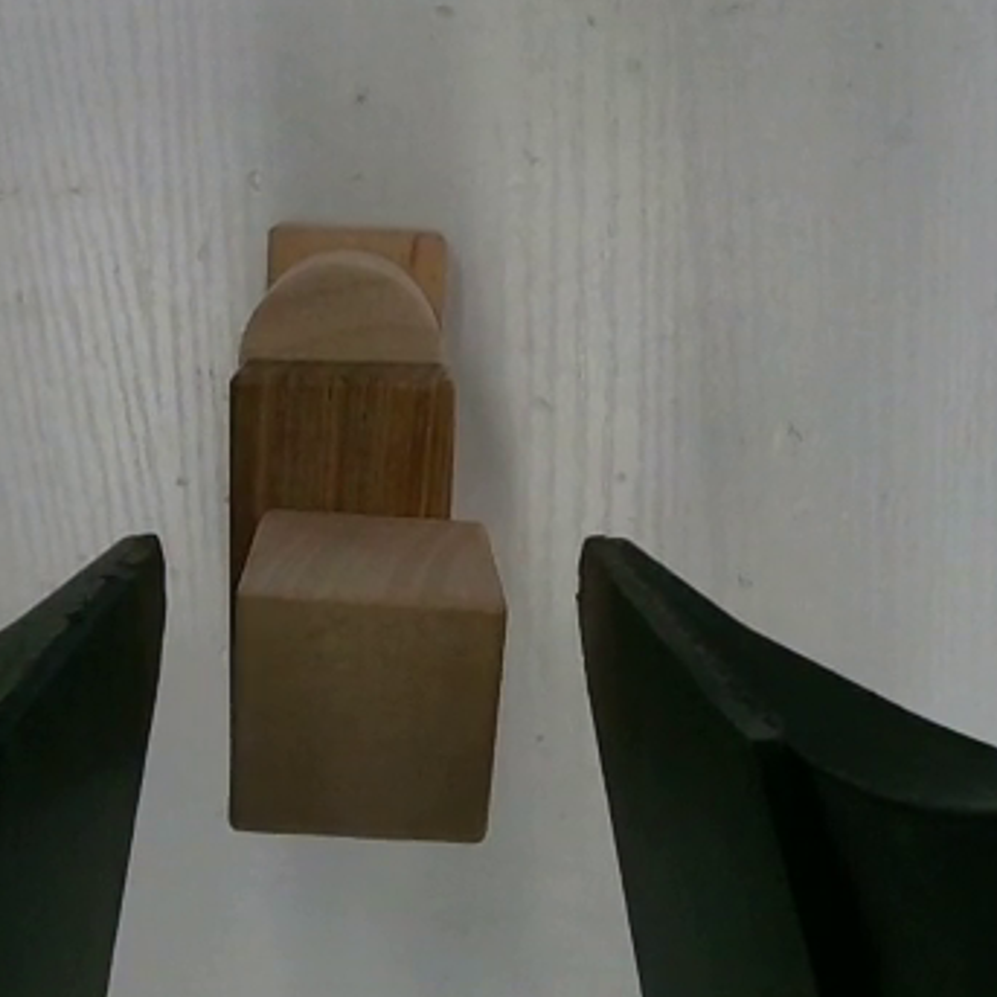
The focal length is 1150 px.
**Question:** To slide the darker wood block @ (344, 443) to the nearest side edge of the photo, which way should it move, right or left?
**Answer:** left

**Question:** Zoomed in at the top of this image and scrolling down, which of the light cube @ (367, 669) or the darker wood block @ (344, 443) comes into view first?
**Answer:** the darker wood block

